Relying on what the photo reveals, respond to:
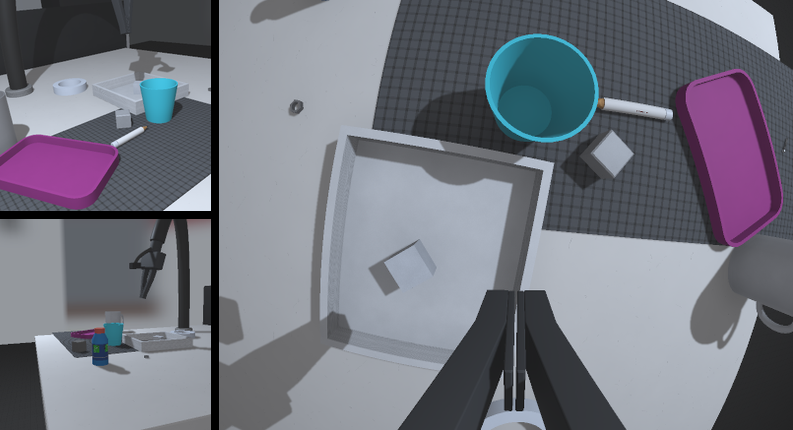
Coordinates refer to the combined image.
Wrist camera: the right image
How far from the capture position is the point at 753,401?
4.423 ft

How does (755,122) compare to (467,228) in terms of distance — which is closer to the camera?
(467,228)

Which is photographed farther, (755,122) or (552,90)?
(755,122)

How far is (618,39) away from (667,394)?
0.45 m

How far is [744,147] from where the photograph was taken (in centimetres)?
31.8

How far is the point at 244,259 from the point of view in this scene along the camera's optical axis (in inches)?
10.53

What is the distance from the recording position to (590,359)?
0.32m

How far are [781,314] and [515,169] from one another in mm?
2009

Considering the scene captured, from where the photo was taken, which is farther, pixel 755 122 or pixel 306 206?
pixel 755 122

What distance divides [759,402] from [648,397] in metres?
2.11

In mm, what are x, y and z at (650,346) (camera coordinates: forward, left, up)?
(329, -172, -160)

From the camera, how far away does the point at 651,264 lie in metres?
0.32

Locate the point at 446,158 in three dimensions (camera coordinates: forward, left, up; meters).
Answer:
(0.281, 0.055, 0.051)

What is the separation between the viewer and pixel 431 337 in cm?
29.4

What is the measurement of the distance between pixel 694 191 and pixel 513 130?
9.41 inches

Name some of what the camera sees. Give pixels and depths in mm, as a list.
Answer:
- marker (634, 108): 287 mm
- tray (451, 222): 286 mm
- block (606, 155): 268 mm
- nut (294, 105): 258 mm
- cube (411, 266): 255 mm
- cup (541, 88): 279 mm

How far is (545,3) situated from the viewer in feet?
0.92

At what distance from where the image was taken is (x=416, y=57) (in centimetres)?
27.1
